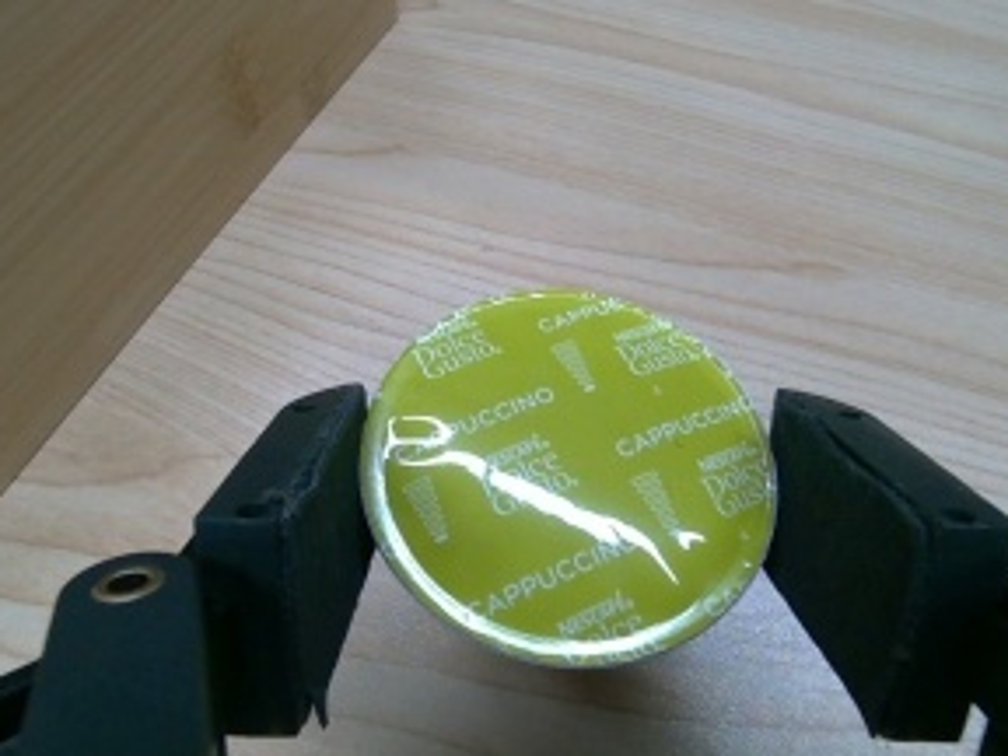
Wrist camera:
[INFO] the lime lid at (565,467) real width (cm): 5
[INFO] the lime lid at (565,467) depth (from camera) (cm): 8
